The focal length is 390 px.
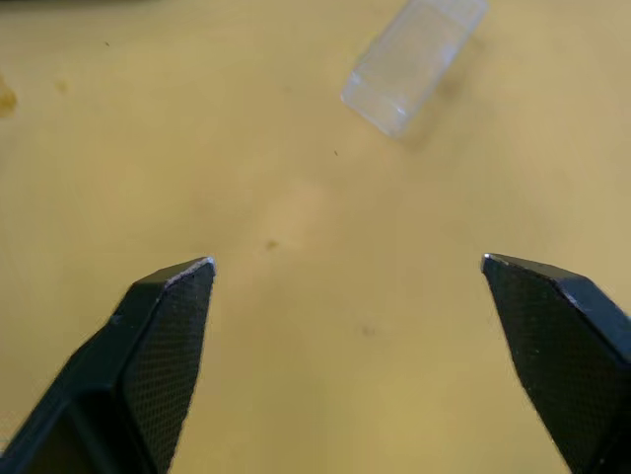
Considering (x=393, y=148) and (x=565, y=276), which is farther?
(x=393, y=148)

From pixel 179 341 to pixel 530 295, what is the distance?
0.239ft

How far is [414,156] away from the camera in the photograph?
0.19m

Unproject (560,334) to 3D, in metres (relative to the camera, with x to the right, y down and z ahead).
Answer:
(0.044, 0.018, 0.071)

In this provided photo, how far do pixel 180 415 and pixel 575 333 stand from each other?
76 millimetres

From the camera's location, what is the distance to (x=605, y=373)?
6.1 cm

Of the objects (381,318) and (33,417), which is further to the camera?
(381,318)

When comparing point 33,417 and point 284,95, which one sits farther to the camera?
point 284,95

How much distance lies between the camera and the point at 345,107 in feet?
0.64

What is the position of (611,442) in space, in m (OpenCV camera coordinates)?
(0.046, 0.032, 0.061)

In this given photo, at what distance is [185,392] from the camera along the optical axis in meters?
0.08

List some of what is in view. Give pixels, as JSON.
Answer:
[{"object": "yellow mat", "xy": [297, 326]}, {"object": "clear cover", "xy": [415, 64]}]

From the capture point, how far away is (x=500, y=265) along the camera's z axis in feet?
0.32

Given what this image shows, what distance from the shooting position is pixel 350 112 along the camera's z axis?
7.69 inches

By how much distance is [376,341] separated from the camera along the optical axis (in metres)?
0.13

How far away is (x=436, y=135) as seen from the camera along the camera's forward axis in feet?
0.64
